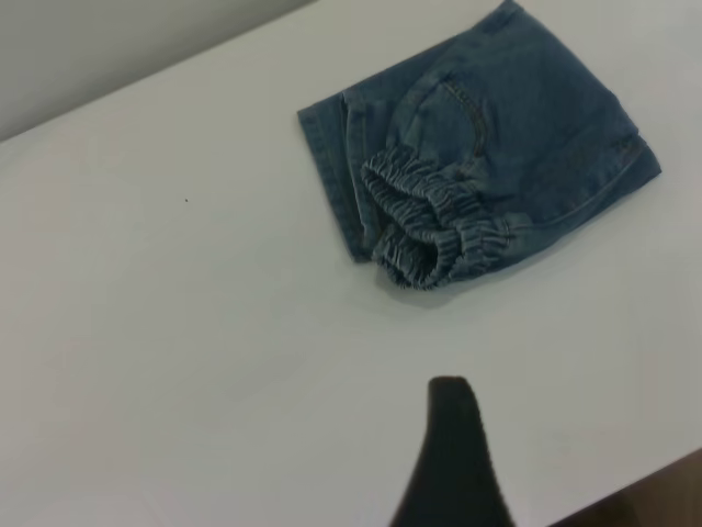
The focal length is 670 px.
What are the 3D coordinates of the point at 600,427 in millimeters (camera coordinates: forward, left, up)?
(500, -179, -116)

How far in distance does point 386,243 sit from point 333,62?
0.241m

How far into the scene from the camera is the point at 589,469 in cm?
48.6

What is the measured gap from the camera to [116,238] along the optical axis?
2.045 ft

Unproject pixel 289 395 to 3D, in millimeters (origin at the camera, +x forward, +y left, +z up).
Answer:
(533, 55, -100)

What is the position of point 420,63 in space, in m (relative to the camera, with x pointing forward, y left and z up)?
(0.650, -0.060, 0.200)

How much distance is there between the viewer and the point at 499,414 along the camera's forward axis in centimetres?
51.2

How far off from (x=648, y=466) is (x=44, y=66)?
635 millimetres

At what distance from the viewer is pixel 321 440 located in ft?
1.682

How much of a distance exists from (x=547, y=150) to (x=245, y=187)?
0.909ft

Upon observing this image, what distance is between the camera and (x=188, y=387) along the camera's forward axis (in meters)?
0.545

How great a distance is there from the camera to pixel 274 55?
2.332 feet

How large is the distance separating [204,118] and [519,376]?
40.0cm

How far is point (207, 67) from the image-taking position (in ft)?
2.345

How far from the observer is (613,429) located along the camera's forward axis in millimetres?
499

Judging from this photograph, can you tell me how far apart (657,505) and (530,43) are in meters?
0.811

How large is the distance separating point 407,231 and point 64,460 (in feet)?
1.061

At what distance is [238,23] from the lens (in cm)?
71.9
